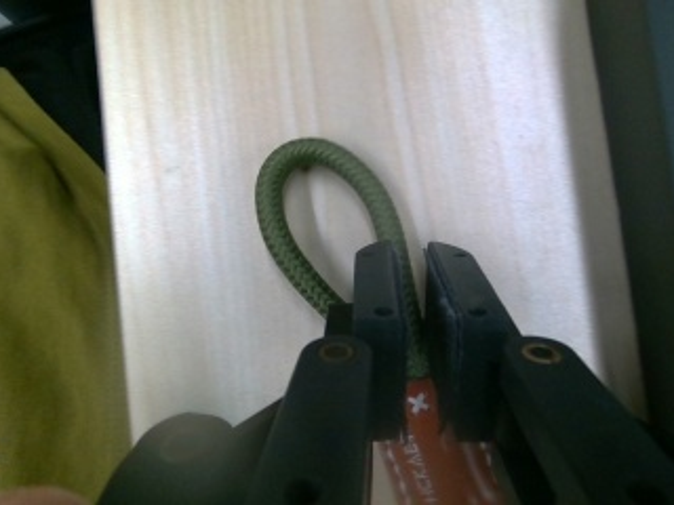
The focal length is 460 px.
**Question:** Give the 3D distance separating the point at (152,291) and the point at (542,200). Answer in metres. Number only.
**Answer:** 0.104

**Question:** What's the range from the camera to the point at (152,291) (metres)? Number only.
**Answer:** 0.128

**Question:** Any idea how far the point at (125,175) is from the point at (445,158) (metres)? Number only.
**Answer:** 0.088

**Question:** So how far away from us is the point at (445,158) in this picture (metres)? Number only.
**Answer:** 0.114

**Question:** How far is the point at (542,200) from me, looking through this camera (metres)? Number only.
**Answer:** 0.109

